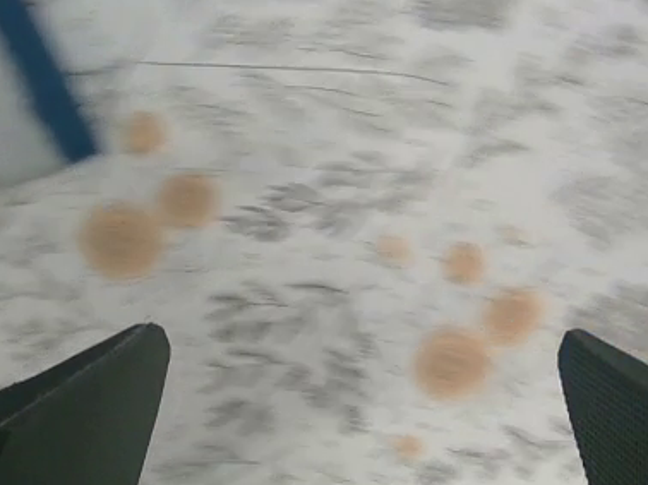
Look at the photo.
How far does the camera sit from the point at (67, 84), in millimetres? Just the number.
331

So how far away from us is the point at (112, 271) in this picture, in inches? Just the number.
13.6

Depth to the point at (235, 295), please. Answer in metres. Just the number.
0.347

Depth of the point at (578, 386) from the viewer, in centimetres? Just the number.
13.2

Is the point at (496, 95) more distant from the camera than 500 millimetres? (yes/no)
no

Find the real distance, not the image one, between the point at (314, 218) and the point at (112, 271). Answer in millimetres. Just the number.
106

